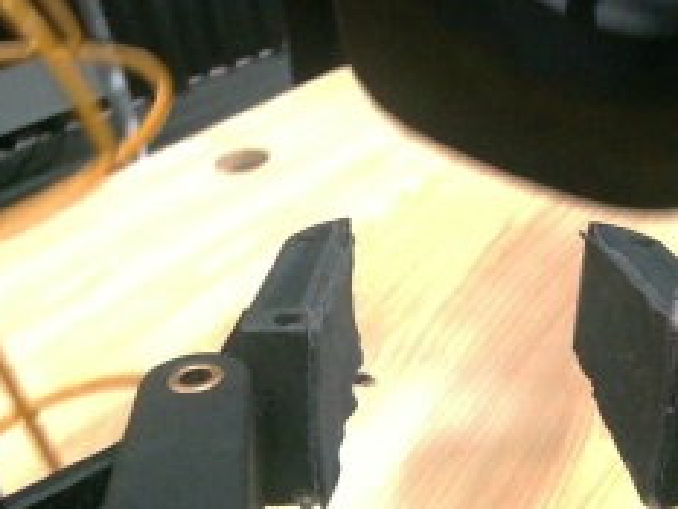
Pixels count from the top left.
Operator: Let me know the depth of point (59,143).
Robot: 220.4 cm.
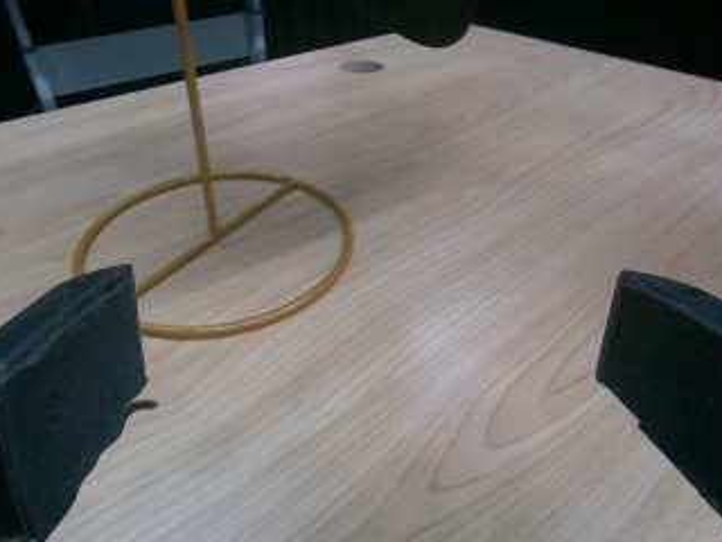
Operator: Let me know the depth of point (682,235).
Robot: 30.3 cm.
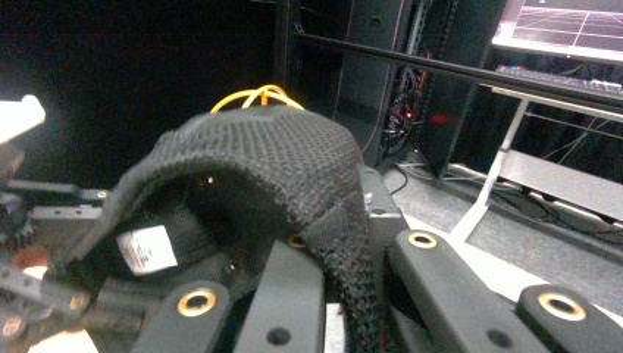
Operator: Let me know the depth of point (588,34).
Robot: 124.2 cm.
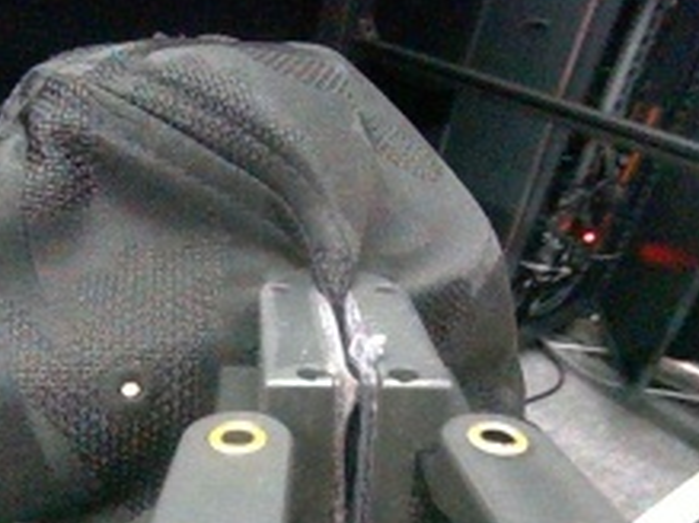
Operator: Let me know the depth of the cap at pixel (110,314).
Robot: 11.8 cm.
